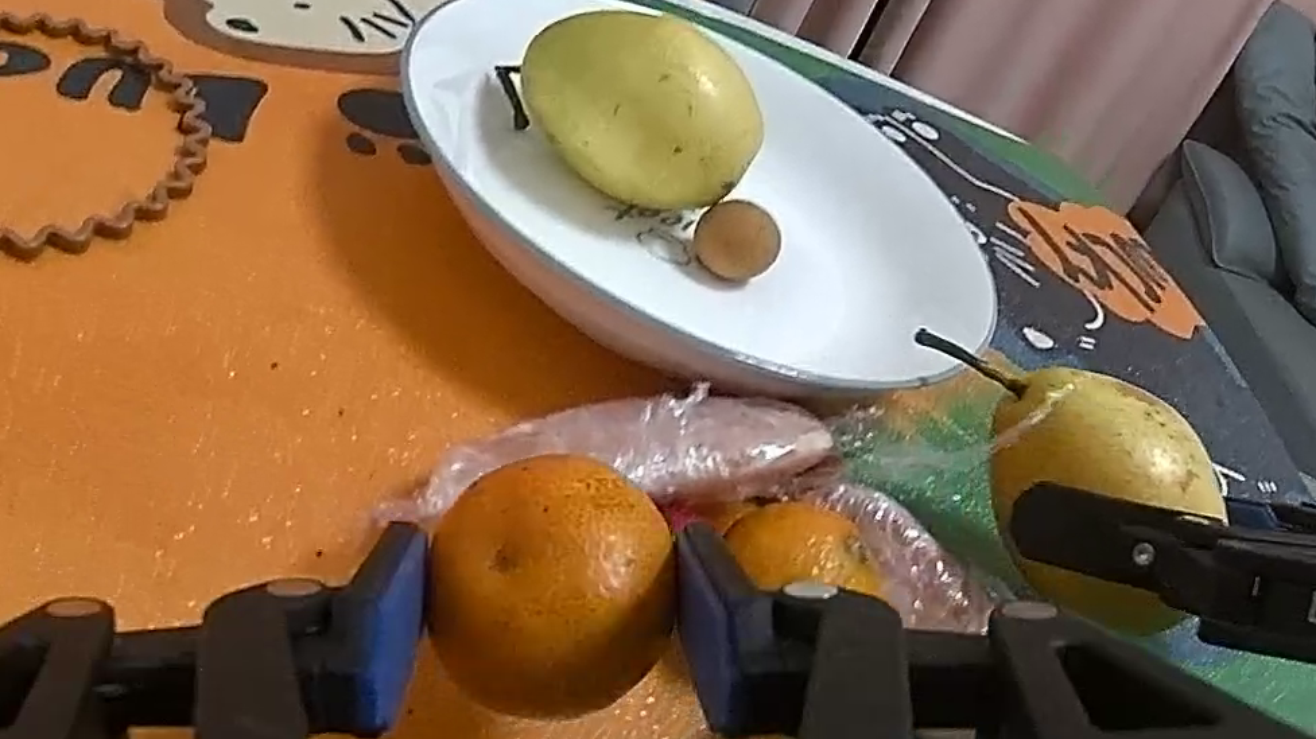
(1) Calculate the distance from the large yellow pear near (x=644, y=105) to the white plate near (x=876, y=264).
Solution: The real-world distance between the large yellow pear near (x=644, y=105) and the white plate near (x=876, y=264) is approximately 111mm.
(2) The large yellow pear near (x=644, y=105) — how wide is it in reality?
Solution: For the large yellow pear near (x=644, y=105), the width is 77mm.
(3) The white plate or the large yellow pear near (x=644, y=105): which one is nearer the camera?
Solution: For the white plate versus the large yellow pear near (x=644, y=105), closer to the camera is the large yellow pear.
